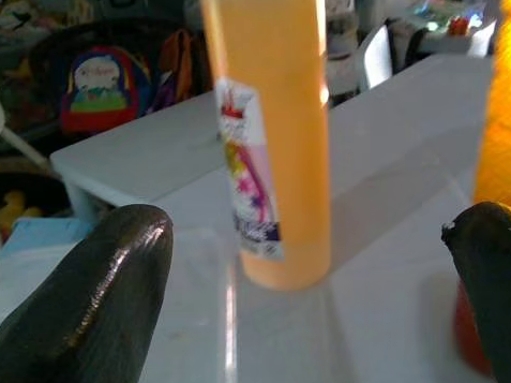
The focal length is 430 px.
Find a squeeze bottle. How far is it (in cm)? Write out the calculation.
Location: (269, 118)
Edge pixels: (218, 119), (327, 115)
Apparent size = sqrt((327 - 218)^2 + (119 - 115)^2) = 109 px
True size: about 5.2 cm
Depth = focal length * true size / apparent size = 430 * 5.2 / 109 = 20.5 cm
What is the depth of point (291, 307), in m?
0.22
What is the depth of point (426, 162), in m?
0.36
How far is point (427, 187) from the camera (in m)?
0.33
